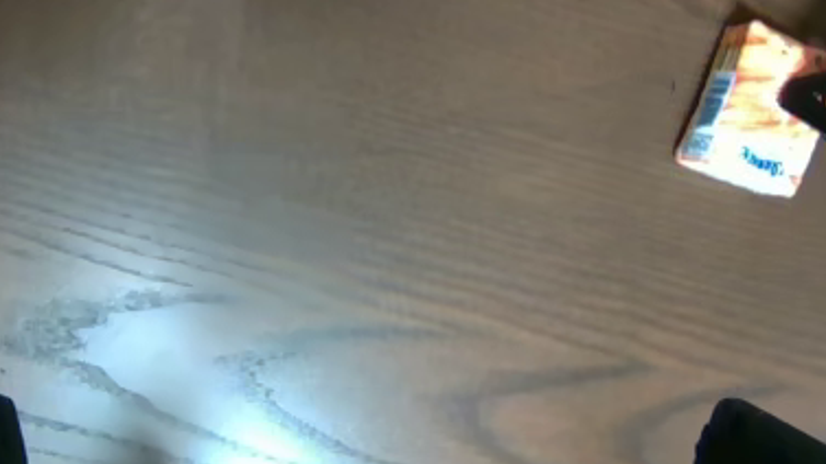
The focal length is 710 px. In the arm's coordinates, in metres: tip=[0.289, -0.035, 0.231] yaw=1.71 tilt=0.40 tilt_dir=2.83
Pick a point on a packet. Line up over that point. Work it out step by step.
Packet: pixel (746, 121)
Spot straight below the gripper: (260, 209)
Offset right in the picture ≈ 0.230 m
Offset up in the picture ≈ 0.043 m
Picture right, in the arm's axes = (cos(yaw), sin(yaw)) = (cos(1.71), sin(1.71)) = (-0.139, 0.990)
Picture up, in the arm's axes = (-sin(yaw), cos(yaw)) = (-0.990, -0.139)
Move = offset right * picture right + offset up * picture up = 0.230 * (-0.139, 0.990) + 0.043 * (-0.990, -0.139) = (-0.075, 0.222) m
Goal = tip + move = (0.289, -0.035) + (-0.075, 0.222) = (0.214, 0.187) m
Length of the move = sqrt((-0.075)^2 + 0.222^2) = 0.234 m
Lined up to begin with (within 0.02 m)? 0.234 >= 0.02, so no
